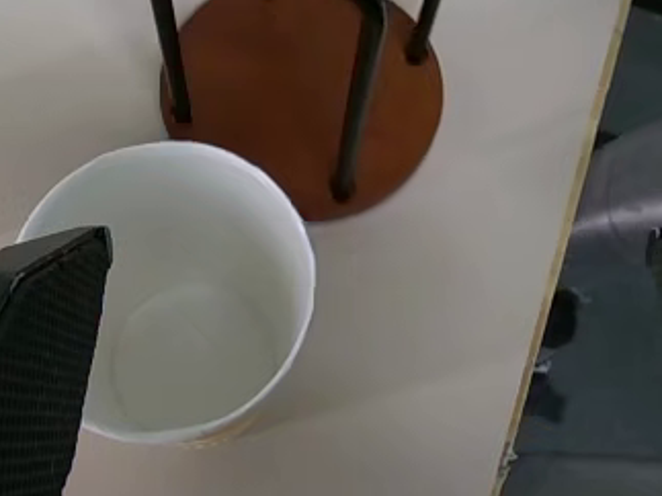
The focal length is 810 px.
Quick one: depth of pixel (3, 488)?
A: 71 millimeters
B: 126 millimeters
A
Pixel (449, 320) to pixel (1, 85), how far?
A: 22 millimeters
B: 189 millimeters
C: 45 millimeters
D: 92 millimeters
B
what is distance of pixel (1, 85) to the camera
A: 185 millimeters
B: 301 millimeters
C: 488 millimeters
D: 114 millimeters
B
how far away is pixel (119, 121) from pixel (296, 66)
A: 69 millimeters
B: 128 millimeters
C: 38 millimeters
A
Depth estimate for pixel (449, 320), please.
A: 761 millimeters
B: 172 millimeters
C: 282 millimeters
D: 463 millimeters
C
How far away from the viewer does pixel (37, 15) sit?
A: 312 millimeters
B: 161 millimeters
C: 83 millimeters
A
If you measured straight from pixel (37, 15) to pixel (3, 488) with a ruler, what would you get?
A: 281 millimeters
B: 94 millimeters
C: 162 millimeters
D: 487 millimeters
A
